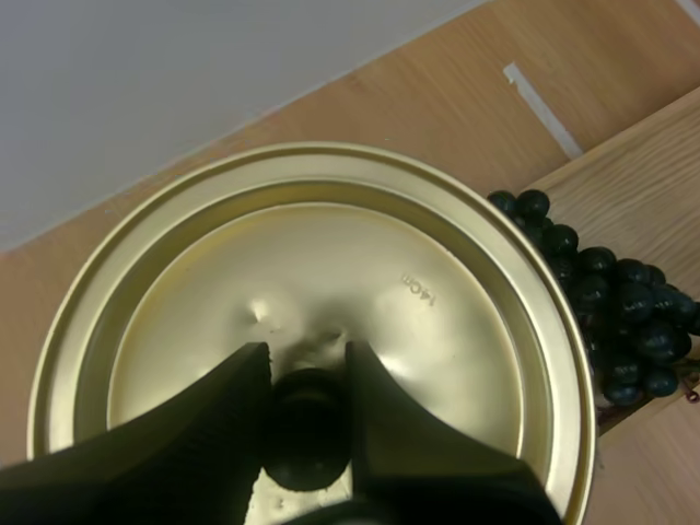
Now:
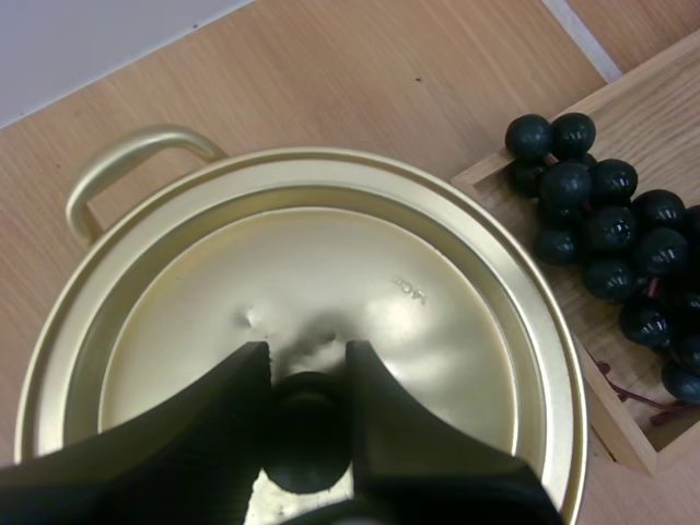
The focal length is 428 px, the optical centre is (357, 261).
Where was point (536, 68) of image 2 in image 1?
[515, 147]
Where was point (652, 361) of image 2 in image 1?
[596, 375]
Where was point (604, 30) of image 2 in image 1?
[569, 117]
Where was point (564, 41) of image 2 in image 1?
[538, 126]
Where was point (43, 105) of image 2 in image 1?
[150, 172]
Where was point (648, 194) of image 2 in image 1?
[587, 249]
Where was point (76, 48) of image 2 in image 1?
[174, 131]
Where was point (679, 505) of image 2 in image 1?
[616, 487]
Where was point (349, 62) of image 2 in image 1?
[372, 142]
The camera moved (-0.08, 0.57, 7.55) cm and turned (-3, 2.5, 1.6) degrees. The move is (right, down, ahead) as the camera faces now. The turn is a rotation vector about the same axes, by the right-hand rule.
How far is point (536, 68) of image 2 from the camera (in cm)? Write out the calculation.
Same point in image 1: (515, 147)
Lens distortion: small
With the camera's turn undone = (515, 147) rotated by (3, -2.5, -1.6) degrees = (493, 120)
Parallax in y = 120 - 68 = 52 px
Pixels from centre = 120 - 261 = -141 px
Depth = (focal length * move down - pixels from centre * move ahead) / parallax = (428 * 0.57 - (-141) * 7.55) / 52 = (243.96 - (-1064.55)) / 52 = 1308.51 / 52 = 25.2 cm
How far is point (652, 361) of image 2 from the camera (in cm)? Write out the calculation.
Same point in image 1: (596, 375)
Lens distortion: small
With the camera's turn undone = (596, 375) rotated by (3, -2.5, -1.6) degrees = (572, 343)
Parallax in x = 572 - 652 = -80 px
Pixels from centre = 572 - 357 = 215 px
Depth = (focal length * move right - pixels from centre * move ahead) / parallax = (428 * (-0.08) - 215 * 7.55) / (-80) = (-34.24 - 1623.25) / (-80) = -1657.49 / (-80) = 20.7 cm
